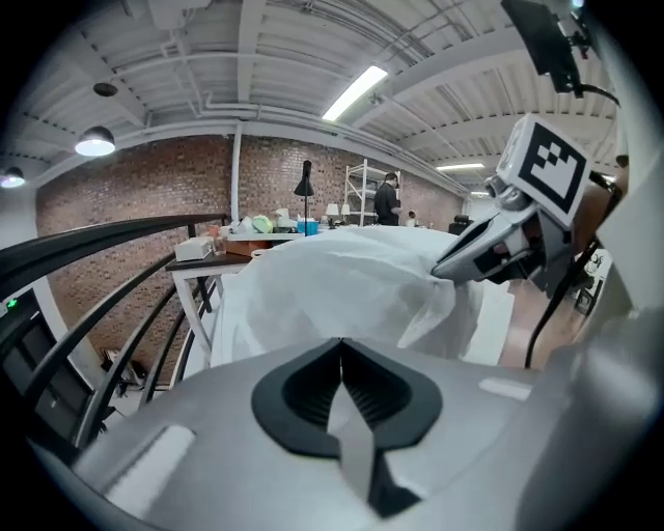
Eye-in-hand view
What distance is point (304, 169) from the camera at in m?
around 0.77 m
Estimate depth: point (204, 204). Give it in m.
around 2.08 m
Quick check: how far is point (304, 169) from point (335, 201) in m?
around 2.52 m
camera to point (248, 221) distance pls
Give it in m.
around 0.71 m
Straight-line distance, point (232, 200) to point (436, 199) in m?
around 5.89 m
camera to point (232, 200) distance pls
Give it in m.
around 2.18 m
Depth check: which is nearer the camera, point (436, 199) or point (335, 201)?
point (335, 201)
